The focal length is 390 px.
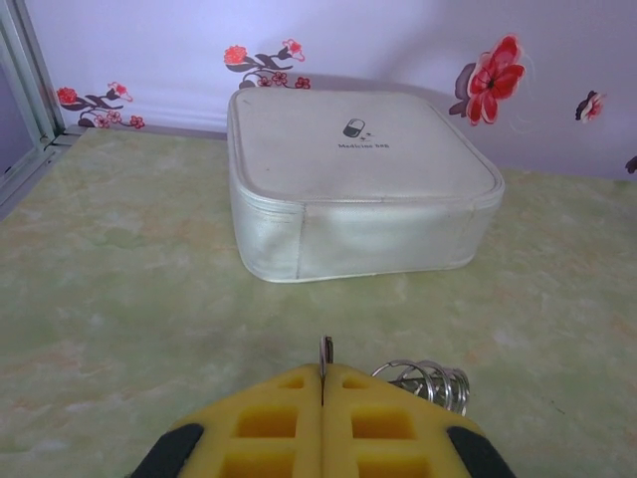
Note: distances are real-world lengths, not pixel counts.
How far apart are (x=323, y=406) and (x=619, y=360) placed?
0.39 m

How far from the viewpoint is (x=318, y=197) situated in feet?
1.03

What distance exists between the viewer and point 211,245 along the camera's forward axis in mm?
390

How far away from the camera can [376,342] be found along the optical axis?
12.92 inches

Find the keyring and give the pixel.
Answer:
(325,351)

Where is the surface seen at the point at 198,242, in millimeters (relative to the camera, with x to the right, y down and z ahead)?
(-120, 4, 391)

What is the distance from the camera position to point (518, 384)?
0.31 metres

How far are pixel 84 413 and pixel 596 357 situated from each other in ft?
1.35

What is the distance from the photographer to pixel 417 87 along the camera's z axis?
21.04 inches

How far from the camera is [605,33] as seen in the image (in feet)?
1.61

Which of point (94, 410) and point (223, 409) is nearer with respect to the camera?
point (223, 409)

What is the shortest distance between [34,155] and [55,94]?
0.327 feet

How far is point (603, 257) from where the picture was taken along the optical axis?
0.45m

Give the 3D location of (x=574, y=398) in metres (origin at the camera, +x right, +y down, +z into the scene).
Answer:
(0.206, 0.129, 0.311)

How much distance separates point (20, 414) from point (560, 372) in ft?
1.33

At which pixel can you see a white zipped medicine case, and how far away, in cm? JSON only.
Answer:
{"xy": [358, 179], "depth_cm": 34.3}

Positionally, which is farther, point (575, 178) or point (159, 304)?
point (575, 178)

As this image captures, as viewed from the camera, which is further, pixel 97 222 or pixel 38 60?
pixel 38 60

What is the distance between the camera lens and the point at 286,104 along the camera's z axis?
43.3 centimetres
